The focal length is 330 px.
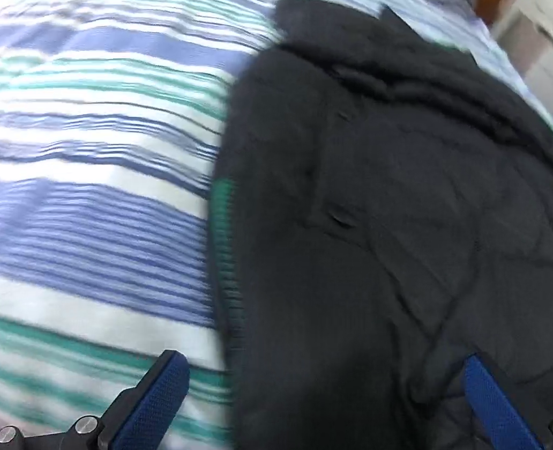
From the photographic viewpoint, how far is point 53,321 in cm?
10.6

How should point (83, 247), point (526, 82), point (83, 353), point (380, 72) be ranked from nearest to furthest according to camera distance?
point (83, 353), point (83, 247), point (380, 72), point (526, 82)

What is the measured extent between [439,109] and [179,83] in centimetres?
23.7

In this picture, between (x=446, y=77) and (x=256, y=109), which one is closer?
(x=256, y=109)

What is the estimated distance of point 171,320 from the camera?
0.12 metres

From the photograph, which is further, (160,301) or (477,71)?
(477,71)

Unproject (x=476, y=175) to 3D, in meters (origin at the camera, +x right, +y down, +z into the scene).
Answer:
(0.145, -0.041, 0.212)

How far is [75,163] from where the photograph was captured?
0.510 ft

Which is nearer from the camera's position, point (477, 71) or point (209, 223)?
point (209, 223)

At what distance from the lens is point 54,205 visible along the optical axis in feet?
0.44

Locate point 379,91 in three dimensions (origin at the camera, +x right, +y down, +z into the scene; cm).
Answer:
(8.9, -12.3, 27.5)

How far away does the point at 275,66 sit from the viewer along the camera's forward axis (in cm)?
23.3

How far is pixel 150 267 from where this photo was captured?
0.13 m

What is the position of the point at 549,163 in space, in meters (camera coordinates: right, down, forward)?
(0.349, -0.093, 0.321)

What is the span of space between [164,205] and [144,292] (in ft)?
0.15

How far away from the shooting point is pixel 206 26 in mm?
307

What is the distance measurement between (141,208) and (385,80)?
23.8 centimetres

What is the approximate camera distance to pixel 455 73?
0.29 m

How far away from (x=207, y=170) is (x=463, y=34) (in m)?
1.21

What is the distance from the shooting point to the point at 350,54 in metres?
0.25

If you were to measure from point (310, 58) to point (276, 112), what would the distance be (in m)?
0.11

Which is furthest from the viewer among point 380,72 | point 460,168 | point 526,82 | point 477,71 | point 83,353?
point 526,82

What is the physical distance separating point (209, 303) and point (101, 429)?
0.07 m
